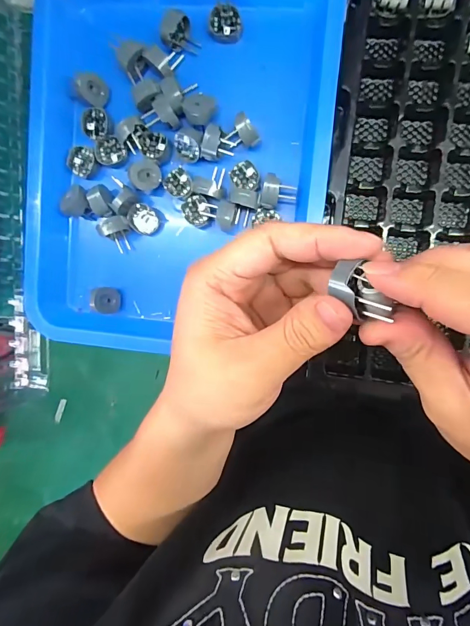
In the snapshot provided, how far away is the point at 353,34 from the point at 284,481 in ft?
1.189

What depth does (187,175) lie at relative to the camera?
342 mm

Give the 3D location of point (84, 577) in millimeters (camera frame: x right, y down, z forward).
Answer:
(-95, 170, 256)

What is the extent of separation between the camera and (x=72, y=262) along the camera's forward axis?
38.4 centimetres

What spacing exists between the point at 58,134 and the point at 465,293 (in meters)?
0.371

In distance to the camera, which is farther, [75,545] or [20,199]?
[20,199]

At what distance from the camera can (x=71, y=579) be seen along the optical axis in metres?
0.257

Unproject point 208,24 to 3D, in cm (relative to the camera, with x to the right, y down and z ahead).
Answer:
(-2.2, -25.2, 32.0)

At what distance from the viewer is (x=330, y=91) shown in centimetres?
28.8

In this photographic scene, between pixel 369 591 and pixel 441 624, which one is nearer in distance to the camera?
pixel 441 624

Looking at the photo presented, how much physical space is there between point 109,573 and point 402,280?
259mm

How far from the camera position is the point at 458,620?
0.666ft

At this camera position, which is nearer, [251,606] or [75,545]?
[251,606]

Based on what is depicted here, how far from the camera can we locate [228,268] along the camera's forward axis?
175 millimetres

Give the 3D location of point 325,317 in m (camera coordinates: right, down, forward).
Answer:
(0.039, 0.002, 0.158)

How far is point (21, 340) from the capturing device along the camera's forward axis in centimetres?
37.5

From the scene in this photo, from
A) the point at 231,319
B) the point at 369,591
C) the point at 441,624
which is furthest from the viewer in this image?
the point at 369,591

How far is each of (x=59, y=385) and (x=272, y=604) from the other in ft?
3.921

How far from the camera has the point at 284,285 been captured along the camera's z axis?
0.672 ft

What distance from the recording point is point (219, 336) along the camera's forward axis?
17.7cm

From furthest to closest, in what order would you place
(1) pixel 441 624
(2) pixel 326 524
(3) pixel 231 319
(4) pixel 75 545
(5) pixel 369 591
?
1. (4) pixel 75 545
2. (2) pixel 326 524
3. (5) pixel 369 591
4. (1) pixel 441 624
5. (3) pixel 231 319

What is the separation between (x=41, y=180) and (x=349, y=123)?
27.4 centimetres

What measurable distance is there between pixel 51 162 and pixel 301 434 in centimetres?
33.1
